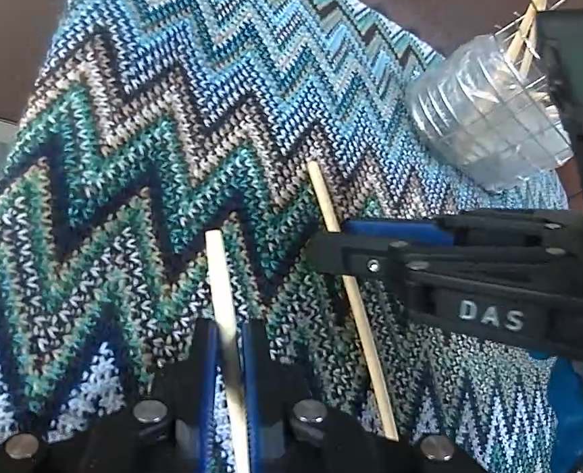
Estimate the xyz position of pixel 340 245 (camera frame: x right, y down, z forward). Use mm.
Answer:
(21, 4, 178)

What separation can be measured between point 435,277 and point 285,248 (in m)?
0.08

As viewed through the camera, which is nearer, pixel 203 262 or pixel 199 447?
pixel 199 447

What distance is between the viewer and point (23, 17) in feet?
1.09

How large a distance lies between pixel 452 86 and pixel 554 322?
0.22 meters

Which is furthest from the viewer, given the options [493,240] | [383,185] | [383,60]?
[383,60]

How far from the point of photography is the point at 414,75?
0.35 m

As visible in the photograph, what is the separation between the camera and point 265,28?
242mm

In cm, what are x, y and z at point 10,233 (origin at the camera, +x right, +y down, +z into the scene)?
(-9.2, 0.0, 11.4)

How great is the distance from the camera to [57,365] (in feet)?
0.37

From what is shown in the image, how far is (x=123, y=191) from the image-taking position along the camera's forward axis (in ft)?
0.48

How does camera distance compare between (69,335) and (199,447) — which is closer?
(199,447)

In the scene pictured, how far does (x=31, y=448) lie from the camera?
2.40 inches

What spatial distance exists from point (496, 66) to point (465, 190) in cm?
10.8

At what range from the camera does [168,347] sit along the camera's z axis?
0.14m

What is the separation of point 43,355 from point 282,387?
7.9 cm

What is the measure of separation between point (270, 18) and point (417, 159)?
5.59 inches

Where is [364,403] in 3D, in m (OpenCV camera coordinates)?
(0.036, 0.079, 0.184)

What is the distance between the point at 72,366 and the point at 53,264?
1.39 inches

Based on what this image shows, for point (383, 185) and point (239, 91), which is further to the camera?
point (383, 185)

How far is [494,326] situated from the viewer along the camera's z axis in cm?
11.2

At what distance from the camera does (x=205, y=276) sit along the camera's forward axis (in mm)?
159

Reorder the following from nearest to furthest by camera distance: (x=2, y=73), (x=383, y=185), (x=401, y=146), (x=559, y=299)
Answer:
(x=559, y=299)
(x=383, y=185)
(x=401, y=146)
(x=2, y=73)
